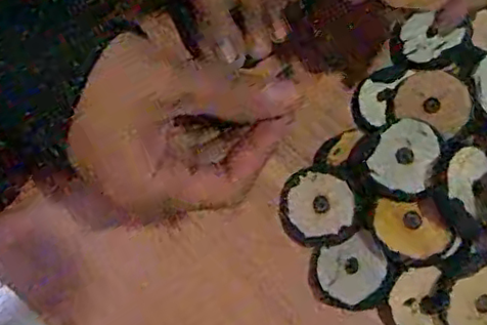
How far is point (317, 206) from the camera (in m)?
0.402
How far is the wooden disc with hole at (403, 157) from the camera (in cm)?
38.5
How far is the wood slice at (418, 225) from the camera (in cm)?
37.6
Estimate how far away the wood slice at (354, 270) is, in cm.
39.8
